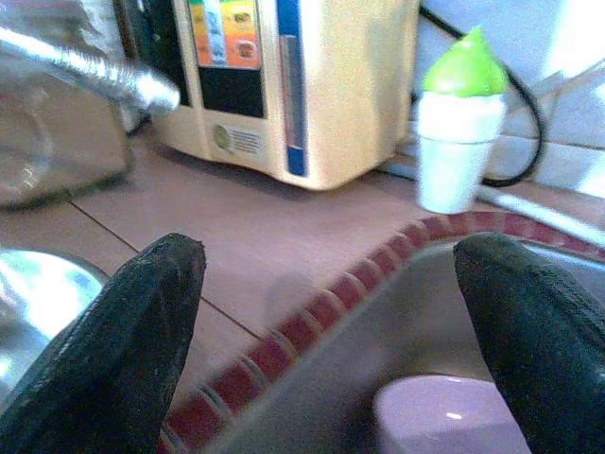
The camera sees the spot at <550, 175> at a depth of 11.7 in.
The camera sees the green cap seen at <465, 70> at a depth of 8.9 in.
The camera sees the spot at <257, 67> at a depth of 9.7 in.
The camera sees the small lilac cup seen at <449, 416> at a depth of 8.8 in.
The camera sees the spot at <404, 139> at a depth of 13.9 in.
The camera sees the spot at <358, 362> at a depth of 8.5 in.
